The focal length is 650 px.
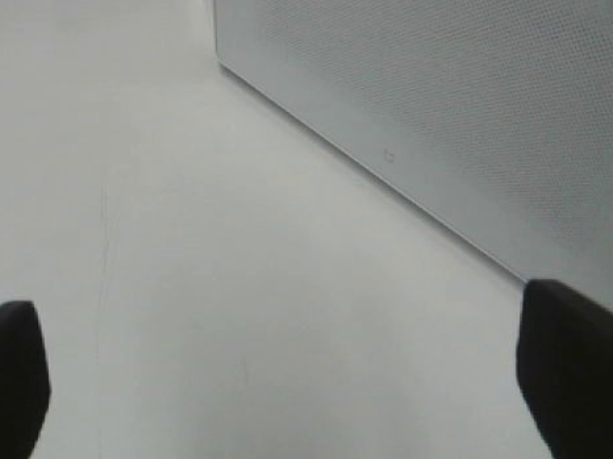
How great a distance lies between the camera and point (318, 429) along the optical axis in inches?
14.46

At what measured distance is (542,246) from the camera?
1.274 feet

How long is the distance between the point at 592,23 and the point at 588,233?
12.1cm

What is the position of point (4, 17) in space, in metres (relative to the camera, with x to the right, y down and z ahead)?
(-0.264, -0.185, 0.552)

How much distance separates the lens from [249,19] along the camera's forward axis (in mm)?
457

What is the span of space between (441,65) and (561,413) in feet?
0.91

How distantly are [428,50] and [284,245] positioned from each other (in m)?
0.16

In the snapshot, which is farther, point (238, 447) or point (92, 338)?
point (92, 338)

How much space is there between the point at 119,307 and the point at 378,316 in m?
0.16

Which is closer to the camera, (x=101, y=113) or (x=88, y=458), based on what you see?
(x=88, y=458)

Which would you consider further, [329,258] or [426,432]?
[329,258]

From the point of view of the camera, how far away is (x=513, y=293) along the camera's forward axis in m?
0.43

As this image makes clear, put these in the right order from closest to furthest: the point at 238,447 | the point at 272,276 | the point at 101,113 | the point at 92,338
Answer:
the point at 238,447 → the point at 92,338 → the point at 272,276 → the point at 101,113

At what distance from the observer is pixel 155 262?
420 millimetres

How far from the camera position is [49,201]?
44.1 centimetres

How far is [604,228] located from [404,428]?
0.15 metres

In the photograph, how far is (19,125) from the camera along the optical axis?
0.48 meters

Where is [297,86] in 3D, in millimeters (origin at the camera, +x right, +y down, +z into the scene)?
(-6, -105, 466)

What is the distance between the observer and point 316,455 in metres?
0.36

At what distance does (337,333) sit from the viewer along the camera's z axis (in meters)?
0.40

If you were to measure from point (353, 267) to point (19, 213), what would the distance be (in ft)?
0.74

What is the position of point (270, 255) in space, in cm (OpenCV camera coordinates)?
(-2.4, 1.7, 43.0)

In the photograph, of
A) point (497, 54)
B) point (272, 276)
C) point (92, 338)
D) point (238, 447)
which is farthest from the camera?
point (272, 276)
